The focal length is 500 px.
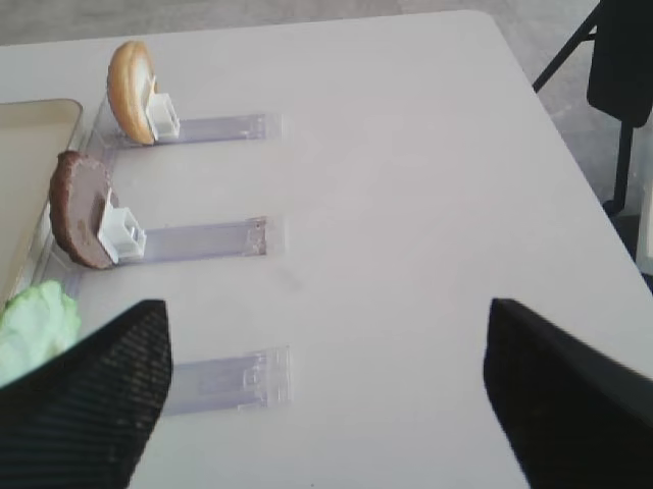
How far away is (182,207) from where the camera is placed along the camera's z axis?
0.447 m

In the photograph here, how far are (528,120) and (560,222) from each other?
13.7 cm

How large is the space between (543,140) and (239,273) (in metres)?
0.320

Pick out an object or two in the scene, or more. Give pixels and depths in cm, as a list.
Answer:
- rack strip [230, 380]: 34.1 cm

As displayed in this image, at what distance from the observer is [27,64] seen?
0.603 metres

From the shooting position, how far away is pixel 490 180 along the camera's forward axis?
17.97 inches

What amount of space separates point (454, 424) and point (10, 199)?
424 millimetres

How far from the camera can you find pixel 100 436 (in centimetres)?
8.9

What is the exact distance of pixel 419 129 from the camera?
0.506 meters

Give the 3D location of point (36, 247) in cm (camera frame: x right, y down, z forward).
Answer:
(-24.3, 1.5, 41.7)

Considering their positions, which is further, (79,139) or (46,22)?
(46,22)

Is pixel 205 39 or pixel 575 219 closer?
pixel 575 219

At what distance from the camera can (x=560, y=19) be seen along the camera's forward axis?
218.8 centimetres

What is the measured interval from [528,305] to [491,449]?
0.371ft

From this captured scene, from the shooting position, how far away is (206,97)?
0.553 m

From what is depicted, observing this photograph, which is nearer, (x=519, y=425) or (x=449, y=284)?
(x=519, y=425)

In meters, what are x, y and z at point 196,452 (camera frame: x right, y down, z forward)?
(-0.083, 0.140, 0.312)

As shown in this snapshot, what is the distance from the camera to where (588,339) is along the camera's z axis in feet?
1.162
